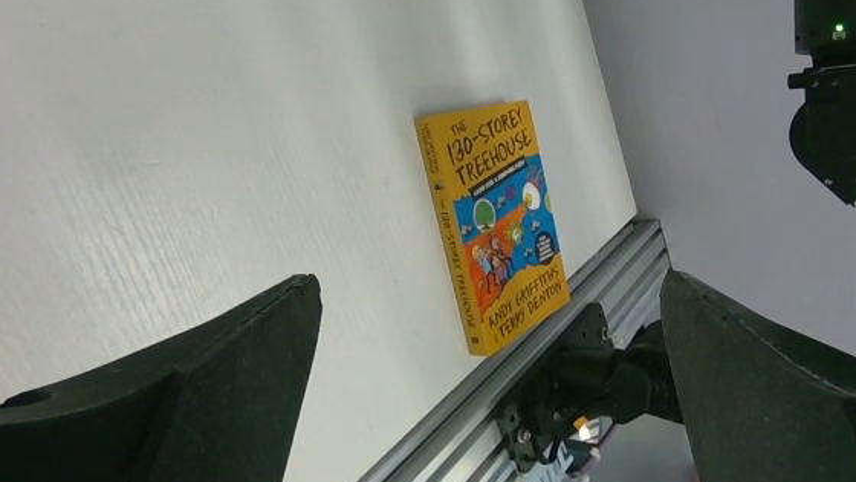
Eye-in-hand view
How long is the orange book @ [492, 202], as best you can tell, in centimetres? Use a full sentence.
The span of the orange book @ [492, 202] along its longest direction is 19.9 cm.
